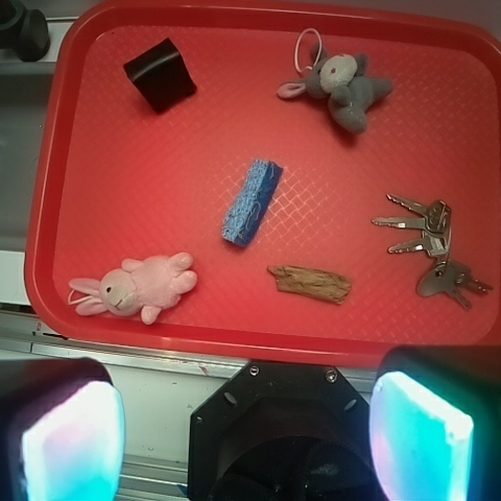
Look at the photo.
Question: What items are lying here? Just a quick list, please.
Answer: Pink plush rabbit, grey plush animal, bunch of keys, blue spongy block, brown wood-like piece, small black object

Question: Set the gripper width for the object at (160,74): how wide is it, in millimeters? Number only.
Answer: 42

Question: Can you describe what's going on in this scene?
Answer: A red tray with raised edges is seen from above, with a handful of small items spread out across it, including two soft toys and some metal keys. Two gripper fingers with glowing, pale blue-tinted pads reach in from the bottom corners, and a black mechanical part sits between them. Nothing is being held at the moment.

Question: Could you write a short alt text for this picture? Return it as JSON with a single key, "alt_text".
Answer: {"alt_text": "A red tray seen from above, holding two plush rabbits, a bunch of keys and a few small objects, with gripper fingers at the bottom edge."}

